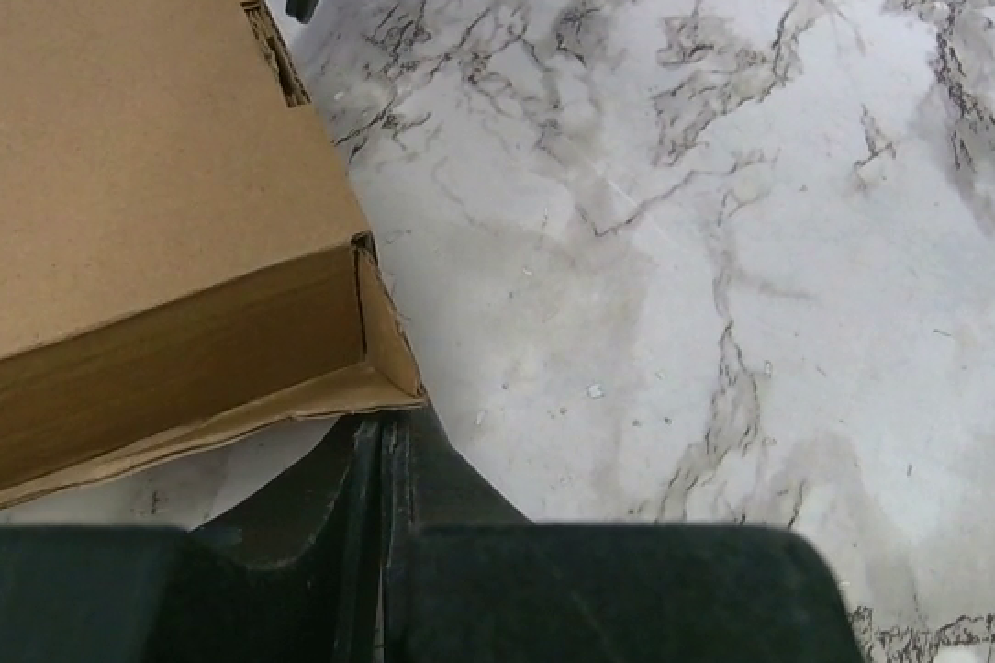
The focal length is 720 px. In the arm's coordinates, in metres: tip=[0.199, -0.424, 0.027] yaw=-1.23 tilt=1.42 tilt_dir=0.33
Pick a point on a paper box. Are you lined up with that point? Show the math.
Paper box: at (72, 175)
Where the gripper would land if it went straight down: (390, 402)
Offset right in the image: about -0.055 m
Offset up in the image: about 0.022 m
Image right, in the arm's axes = (cos(yaw), sin(yaw)) = (cos(-1.23), sin(-1.23)) = (0.334, -0.942)
Image up, in the arm's axes = (-sin(yaw), cos(yaw)) = (0.942, 0.334)
Move = offset right * image right + offset up * image up = -0.055 * (0.334, -0.942) + 0.022 * (0.942, 0.334) = (0.002, 0.059) m
Goal = tip + move = (0.199, -0.424) + (0.002, 0.059) = (0.201, -0.365) m
Length of the move = sqrt(0.002^2 + 0.059^2) = 0.059 m
Lined up (within 0.02 m)? 0.059 >= 0.02, so no
